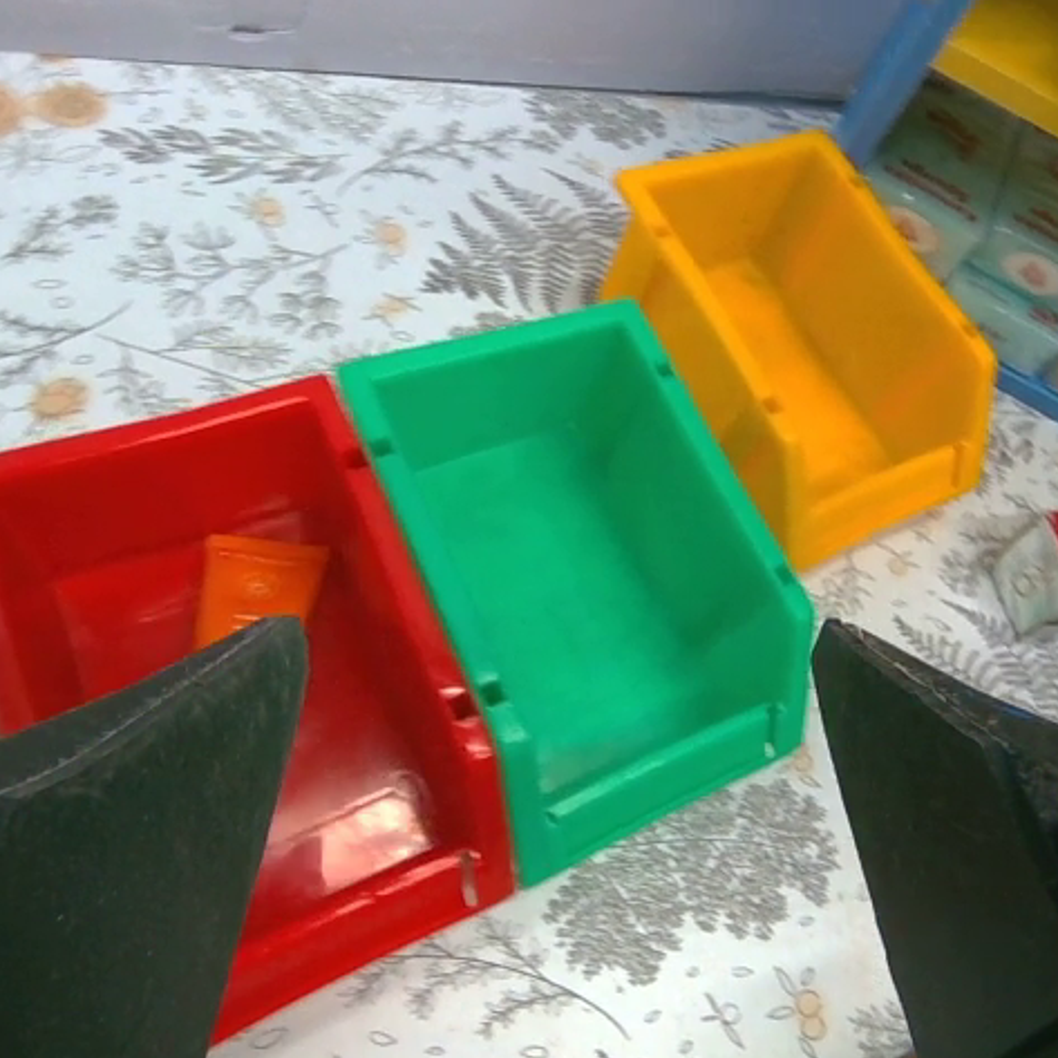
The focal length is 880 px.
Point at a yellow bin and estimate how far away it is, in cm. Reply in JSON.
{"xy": [837, 372], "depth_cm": 44.6}
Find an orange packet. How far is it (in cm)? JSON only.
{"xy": [256, 578], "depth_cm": 32.8}
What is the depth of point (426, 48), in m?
0.483
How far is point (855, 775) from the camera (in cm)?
13.0
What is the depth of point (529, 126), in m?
0.479
